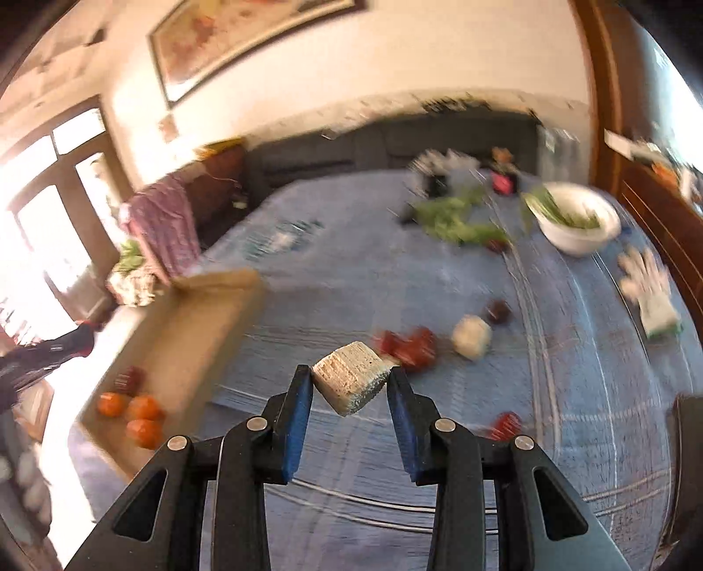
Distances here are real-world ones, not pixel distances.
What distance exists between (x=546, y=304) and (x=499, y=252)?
0.106 m

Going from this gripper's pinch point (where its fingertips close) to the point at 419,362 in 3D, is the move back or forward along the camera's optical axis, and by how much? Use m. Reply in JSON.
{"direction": "forward", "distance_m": 0.086}

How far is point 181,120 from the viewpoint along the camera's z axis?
1.638 m

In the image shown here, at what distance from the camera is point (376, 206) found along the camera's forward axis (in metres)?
0.504

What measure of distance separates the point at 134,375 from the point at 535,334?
0.478m

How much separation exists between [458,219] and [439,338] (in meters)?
0.237

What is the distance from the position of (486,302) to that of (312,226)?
350 millimetres

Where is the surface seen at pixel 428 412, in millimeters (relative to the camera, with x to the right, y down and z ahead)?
(27, 36, 82)

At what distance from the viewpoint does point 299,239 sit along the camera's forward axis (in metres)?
0.473

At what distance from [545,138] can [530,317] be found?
1.161 ft

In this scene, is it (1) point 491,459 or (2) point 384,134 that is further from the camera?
(2) point 384,134

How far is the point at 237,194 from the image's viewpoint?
63.23 inches

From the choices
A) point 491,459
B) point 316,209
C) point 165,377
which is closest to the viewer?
point 491,459

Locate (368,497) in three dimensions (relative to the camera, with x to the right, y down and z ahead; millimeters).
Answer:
(15, 139, 156)

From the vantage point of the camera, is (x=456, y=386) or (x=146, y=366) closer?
(x=456, y=386)

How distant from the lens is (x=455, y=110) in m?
1.004

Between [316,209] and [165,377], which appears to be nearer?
[165,377]

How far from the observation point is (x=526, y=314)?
238 mm

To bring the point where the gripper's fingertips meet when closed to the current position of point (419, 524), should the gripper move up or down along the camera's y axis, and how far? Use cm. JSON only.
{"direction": "down", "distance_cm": 11.2}

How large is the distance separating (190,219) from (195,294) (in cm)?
118.0

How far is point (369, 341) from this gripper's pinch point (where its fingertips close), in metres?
0.140

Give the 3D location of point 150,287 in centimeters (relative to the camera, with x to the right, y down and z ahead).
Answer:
(-140.8, -11.1, 155.3)

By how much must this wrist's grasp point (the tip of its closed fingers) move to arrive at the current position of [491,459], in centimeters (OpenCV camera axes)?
(4.1, 0.9, -6.8)

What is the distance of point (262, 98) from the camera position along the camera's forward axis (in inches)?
54.53

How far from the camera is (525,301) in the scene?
0.250m

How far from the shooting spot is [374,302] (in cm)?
30.5

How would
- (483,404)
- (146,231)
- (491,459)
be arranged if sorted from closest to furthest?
(491,459) → (483,404) → (146,231)
